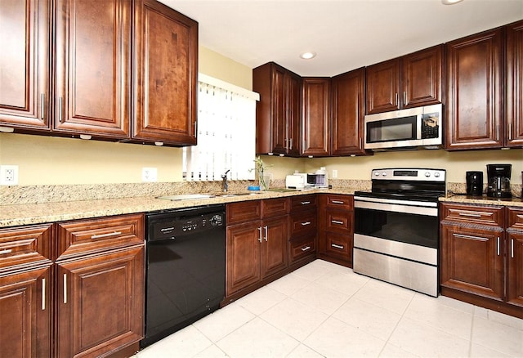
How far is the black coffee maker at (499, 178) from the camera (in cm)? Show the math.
Edge pixels: (499, 163), (499, 197)
Actual size ≈ 31.7 cm
Size in the image = 197 - 163 = 34 px
Focal length ≈ 250 px
Depth = focal length × actual size / size in the image = 250 × 31.7 / 34 = 233.1 cm
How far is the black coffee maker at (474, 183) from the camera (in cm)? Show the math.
Edge pixels: (474, 170), (474, 196)
Actual size ≈ 25.5 cm
Size in the image = 196 - 170 = 26 px
Depth = focal length × actual size / size in the image = 250 × 25.5 / 26 = 245.2 cm
